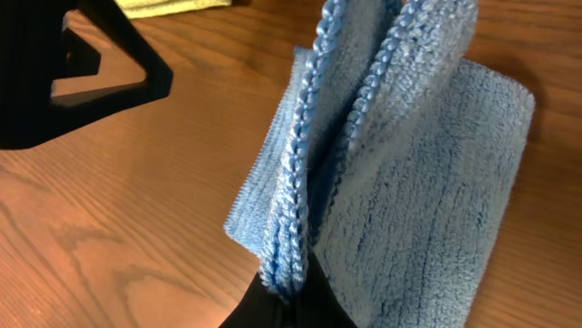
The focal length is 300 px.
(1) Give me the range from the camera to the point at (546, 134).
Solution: It's roughly 6 inches from the lens.
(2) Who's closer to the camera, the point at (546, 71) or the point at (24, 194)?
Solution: The closer one is the point at (546, 71).
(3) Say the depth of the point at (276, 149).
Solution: Somewhere near 9 inches.
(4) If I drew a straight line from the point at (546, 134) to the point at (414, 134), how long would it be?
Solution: 3 inches or so.
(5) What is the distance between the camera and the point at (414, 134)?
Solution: Roughly 7 inches from the viewpoint.
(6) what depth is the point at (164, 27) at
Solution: I'd say 12 inches.
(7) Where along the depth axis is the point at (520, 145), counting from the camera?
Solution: About 7 inches.
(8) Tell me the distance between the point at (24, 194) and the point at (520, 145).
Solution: Just about 20 inches.
